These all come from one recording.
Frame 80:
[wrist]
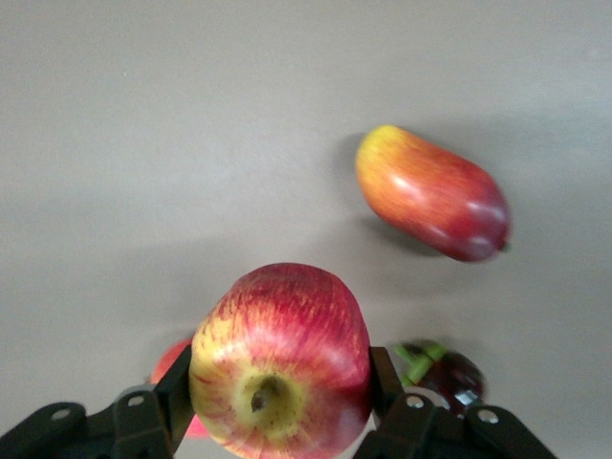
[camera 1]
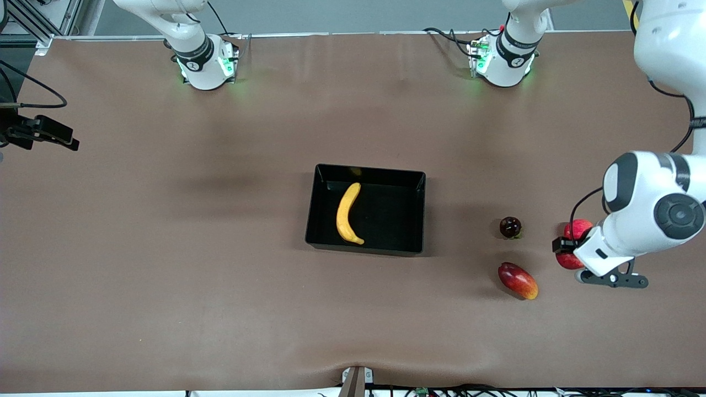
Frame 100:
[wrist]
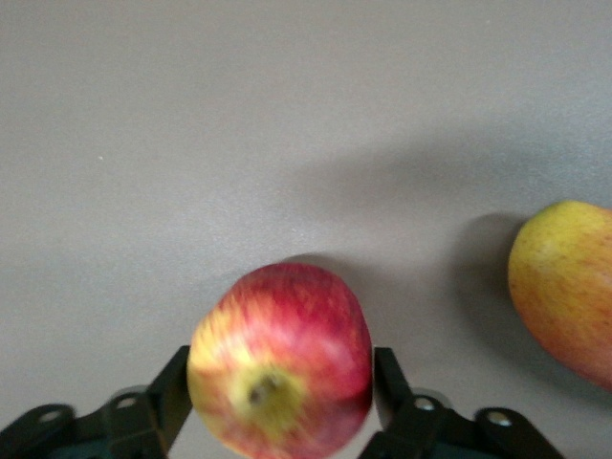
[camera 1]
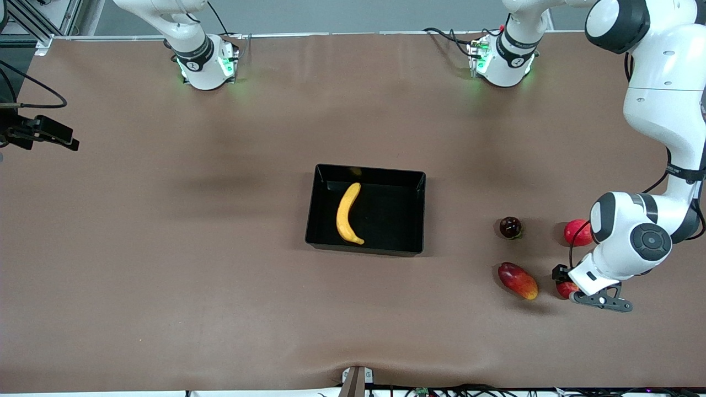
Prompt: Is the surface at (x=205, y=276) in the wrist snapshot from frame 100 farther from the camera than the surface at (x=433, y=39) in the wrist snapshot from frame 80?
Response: no

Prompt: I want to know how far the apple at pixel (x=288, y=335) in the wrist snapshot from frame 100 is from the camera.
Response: about 11.9 centimeters

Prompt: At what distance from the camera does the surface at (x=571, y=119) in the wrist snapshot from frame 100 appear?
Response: about 16.3 centimeters

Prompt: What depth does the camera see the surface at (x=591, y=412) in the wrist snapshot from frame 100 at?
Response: about 16.9 centimeters

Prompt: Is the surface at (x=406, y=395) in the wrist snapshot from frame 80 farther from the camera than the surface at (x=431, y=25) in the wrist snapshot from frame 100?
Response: no

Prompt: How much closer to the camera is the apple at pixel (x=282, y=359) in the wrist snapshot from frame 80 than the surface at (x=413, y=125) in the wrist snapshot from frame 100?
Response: 5.3 centimeters

